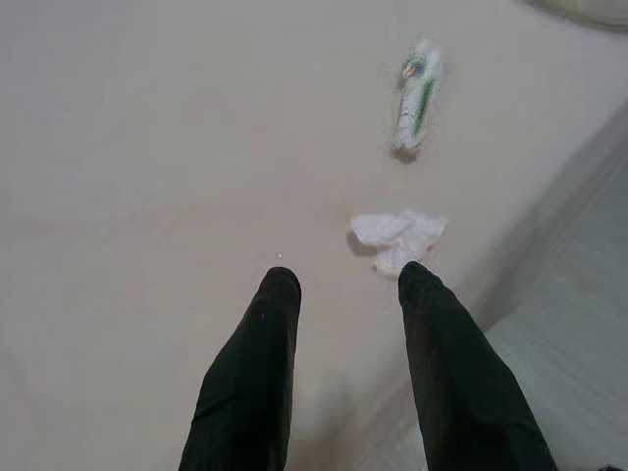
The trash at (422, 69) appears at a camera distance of 0.39 metres.
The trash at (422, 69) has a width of 0.03 metres.
